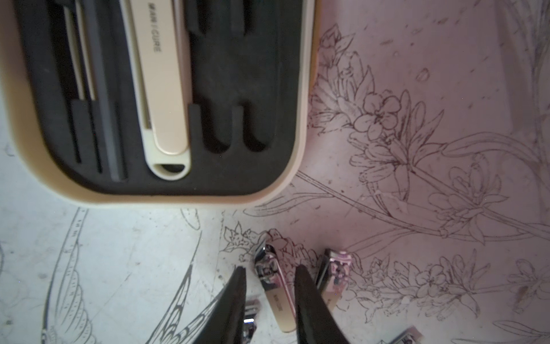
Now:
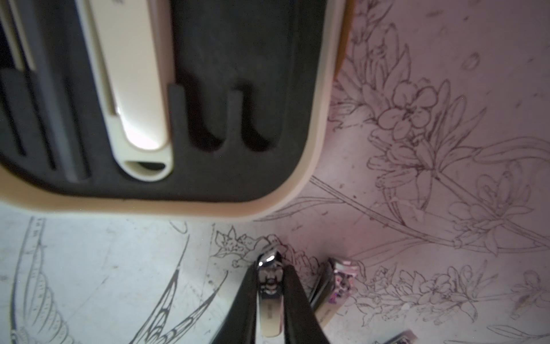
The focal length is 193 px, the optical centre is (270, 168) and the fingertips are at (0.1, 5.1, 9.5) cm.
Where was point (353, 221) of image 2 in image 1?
[344, 214]
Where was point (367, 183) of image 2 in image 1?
[352, 179]
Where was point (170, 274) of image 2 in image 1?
[184, 270]
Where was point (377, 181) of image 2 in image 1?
[360, 176]
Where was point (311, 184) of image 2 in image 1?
[304, 181]
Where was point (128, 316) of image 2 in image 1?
[146, 314]
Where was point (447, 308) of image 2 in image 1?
[447, 301]
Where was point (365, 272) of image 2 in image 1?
[361, 264]
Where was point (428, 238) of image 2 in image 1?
[415, 228]
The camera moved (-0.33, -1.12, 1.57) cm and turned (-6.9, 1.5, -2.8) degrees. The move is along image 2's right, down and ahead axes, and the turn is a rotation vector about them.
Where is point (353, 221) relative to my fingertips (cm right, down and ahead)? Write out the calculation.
Match in image 1: (344, 214)
Lens distortion: small
With the camera's turn undone = (344, 214) rotated by (6.9, -1.5, 2.8) degrees = (335, 193)
Shift in y = 193 - 221 = -28 px
Pixels from centre = 193 - 168 = 25 px
Depth = (focal length × move down - pixels from centre × move ahead) / shift = (193 × (-1.12) - 25 × 1.57) / (-28) = (-216.16 - 39.25) / (-28) = -255.41 / (-28) = 9.1 cm
Right of the camera = (x - centre x) × depth / focal length = (353 - 270) × 9.1 / 193 = 3.9 cm
Down from the camera = (y - centre y) × depth / focal length = (221 - 168) × 9.1 / 193 = 2.5 cm
From the fingertips = (right, down, depth) - fingertips = (3.9, 2.5, 9.1) - (0.1, 5.1, 9.5) = (3.8, -2.6, -0.4) cm
Between the fingers? no
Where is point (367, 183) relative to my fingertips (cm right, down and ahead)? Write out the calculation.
Match in image 1: (352, 179)
Lens distortion: small
With the camera's turn undone = (352, 179) rotated by (6.9, -1.5, 2.8) degrees = (346, 160)
Shift in y = 160 - 183 = -23 px
Pixels from centre = 160 - 168 = -8 px
Depth = (focal length × move down - pixels from centre × move ahead) / shift = (193 × (-1.12) - (-8) × 1.57) / (-23) = (-216.16 - (-12.56)) / (-23) = -203.6 / (-23) = 8.9 cm
Right of the camera = (x - centre x) × depth / focal length = (367 - 270) × 8.9 / 193 = 4.5 cm
Down from the camera = (y - centre y) × depth / focal length = (183 - 168) × 8.9 / 193 = 0.7 cm
From the fingertips = (right, down, depth) - fingertips = (4.5, 0.7, 8.9) - (0.1, 5.1, 9.5) = (4.4, -4.4, -0.6) cm
Between the fingers? no
